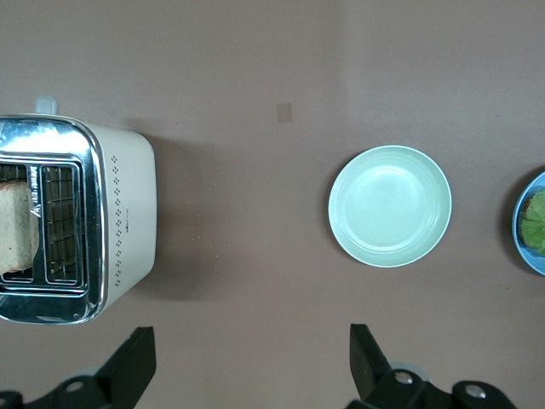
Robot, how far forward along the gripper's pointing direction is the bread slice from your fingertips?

21.8 centimeters in the pointing direction.

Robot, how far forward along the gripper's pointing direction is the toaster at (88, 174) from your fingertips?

21.2 centimeters in the pointing direction.

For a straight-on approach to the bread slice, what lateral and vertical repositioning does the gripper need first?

Shift it 28.8 centimeters left and 2.7 centimeters up.

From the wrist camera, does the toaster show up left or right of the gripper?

Going by the photo, left.

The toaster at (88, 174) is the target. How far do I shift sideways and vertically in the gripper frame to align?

Move 20.0 centimeters left and 8.2 centimeters up.

